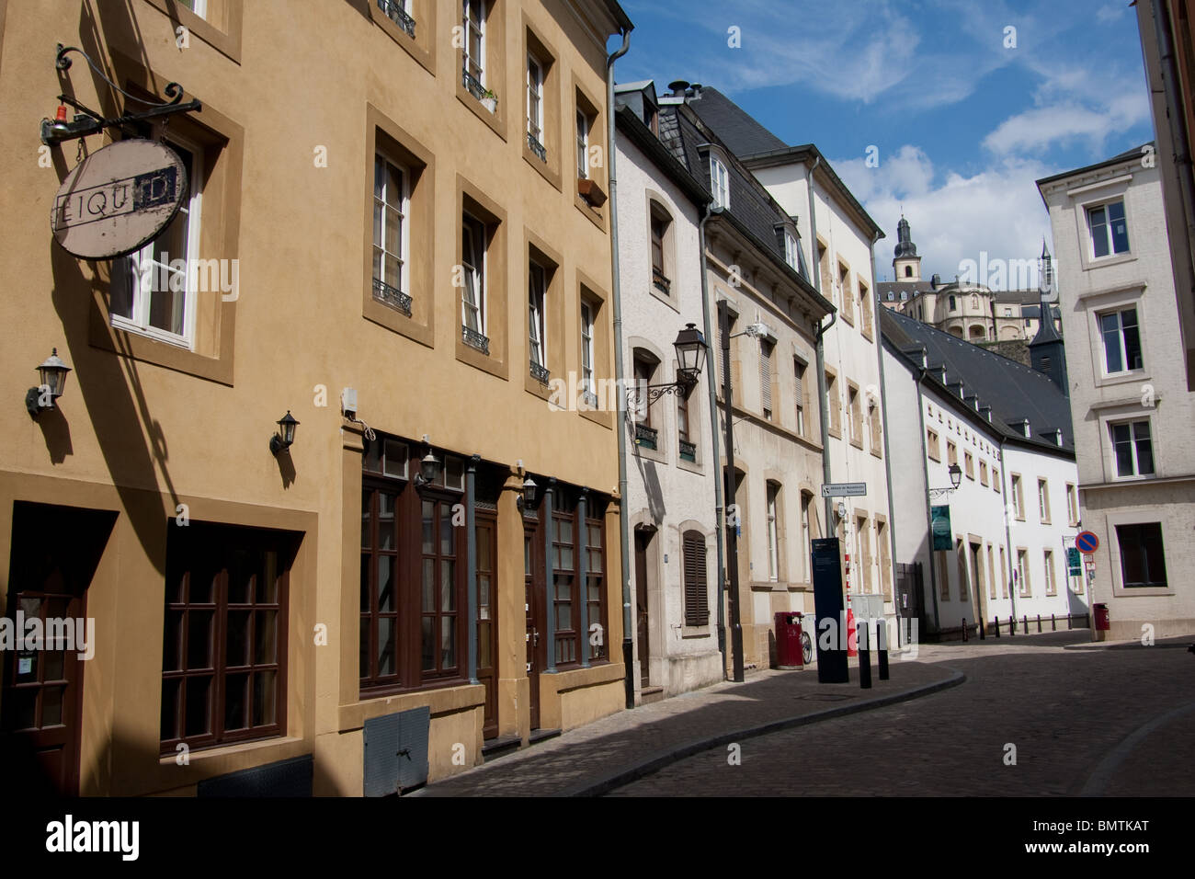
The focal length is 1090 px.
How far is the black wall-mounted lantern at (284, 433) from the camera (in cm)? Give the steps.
Edges: (289, 412), (273, 455)
Actual size: about 34.7 cm
Apparent size = sqrt((289 - 273)^2 + (455 - 412)^2) = 46 px
Depth = focal length * actual size / apparent size = 1090 * 34.7 / 46 = 822.2 cm
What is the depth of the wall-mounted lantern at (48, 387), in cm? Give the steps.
Edges: (56, 350), (30, 416)
Actual size: about 39.8 cm
Apparent size = sqrt((56 - 30)^2 + (416 - 350)^2) = 71 px
Depth = focal length * actual size / apparent size = 1090 * 39.8 / 71 = 611.0 cm
